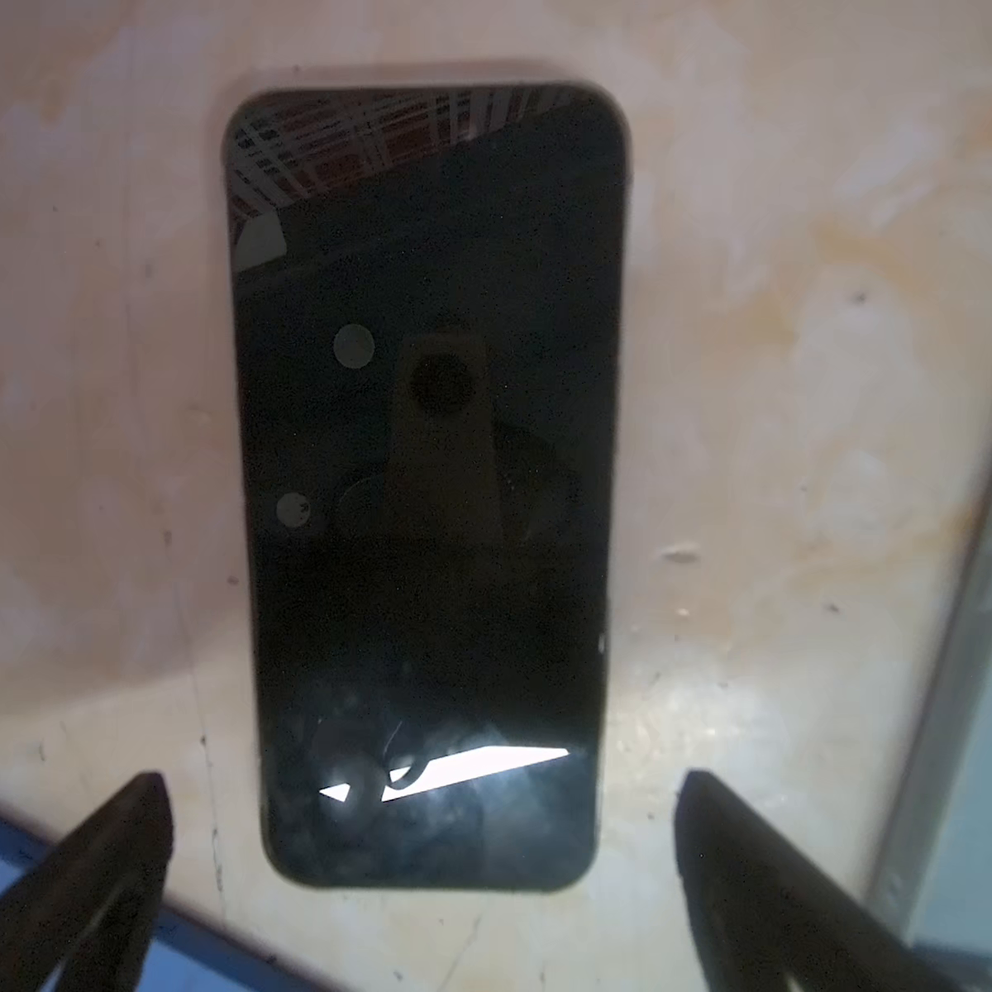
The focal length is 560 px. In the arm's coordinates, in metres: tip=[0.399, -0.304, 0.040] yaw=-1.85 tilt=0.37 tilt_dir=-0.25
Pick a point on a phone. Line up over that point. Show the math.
Phone: pixel (429, 212)
Going straight down, the gripper lands at: (417, 738)
Gap right in the image: about 0.002 m
Gap up in the image: about 0.097 m
Image right, in the arm's axes = (cos(yaw), sin(yaw)) = (cos(-1.85), sin(-1.85)) = (-0.276, -0.961)
Image up, in the arm's axes = (-sin(yaw), cos(yaw)) = (0.961, -0.276)
Move = gap right * image right + gap up * image up = 0.002 * (-0.276, -0.961) + 0.097 * (0.961, -0.276) = (0.093, -0.029) m
Goal = tip + move = (0.399, -0.304) + (0.093, -0.029) = (0.492, -0.333) m
Distance to move = sqrt(0.093^2 + (-0.029)^2) = 0.097 m
Lined up before the move (within 0.02 m)? 0.097 >= 0.02, so no
